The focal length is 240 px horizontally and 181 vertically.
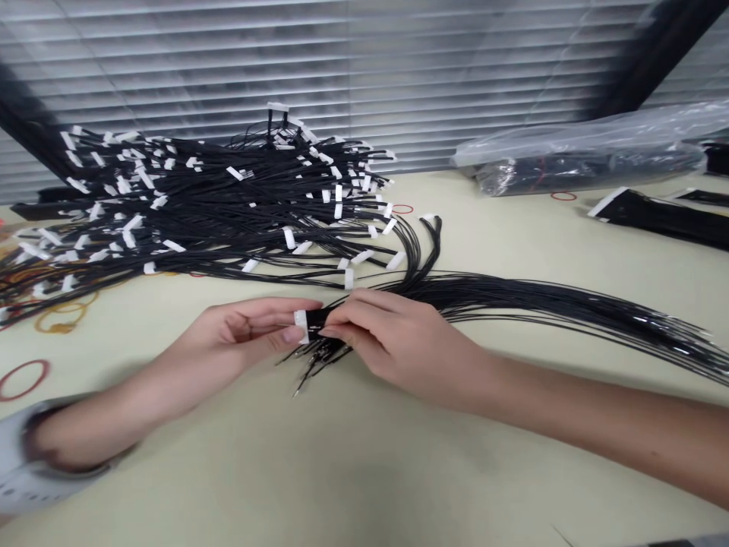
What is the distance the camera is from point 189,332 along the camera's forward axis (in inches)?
5.41

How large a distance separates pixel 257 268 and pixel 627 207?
48.0 cm

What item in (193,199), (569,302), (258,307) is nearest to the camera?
(258,307)

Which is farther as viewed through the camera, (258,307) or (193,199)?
(193,199)

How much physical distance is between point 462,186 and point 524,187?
0.092 m

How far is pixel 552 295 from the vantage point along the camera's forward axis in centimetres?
24.4

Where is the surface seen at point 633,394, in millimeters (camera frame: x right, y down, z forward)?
(155, 94, 161)

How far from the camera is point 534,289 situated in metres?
0.249

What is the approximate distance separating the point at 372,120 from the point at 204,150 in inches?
13.80

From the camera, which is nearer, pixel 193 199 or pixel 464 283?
pixel 464 283

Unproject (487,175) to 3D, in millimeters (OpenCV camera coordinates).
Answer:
(211, -227, 446)

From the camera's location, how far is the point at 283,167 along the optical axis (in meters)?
0.340

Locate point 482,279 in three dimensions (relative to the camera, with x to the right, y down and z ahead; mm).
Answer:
(117, 9, 258)

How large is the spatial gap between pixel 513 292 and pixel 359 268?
0.152 m

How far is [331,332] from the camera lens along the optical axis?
166 millimetres

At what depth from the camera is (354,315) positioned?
15.2 centimetres

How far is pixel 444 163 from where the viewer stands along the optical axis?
531 mm

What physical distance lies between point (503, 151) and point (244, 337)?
494mm

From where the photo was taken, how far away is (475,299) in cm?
23.8

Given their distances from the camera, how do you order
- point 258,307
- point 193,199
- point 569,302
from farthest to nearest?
point 193,199 → point 569,302 → point 258,307

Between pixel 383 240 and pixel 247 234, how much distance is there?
181 millimetres

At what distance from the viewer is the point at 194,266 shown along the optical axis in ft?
0.854
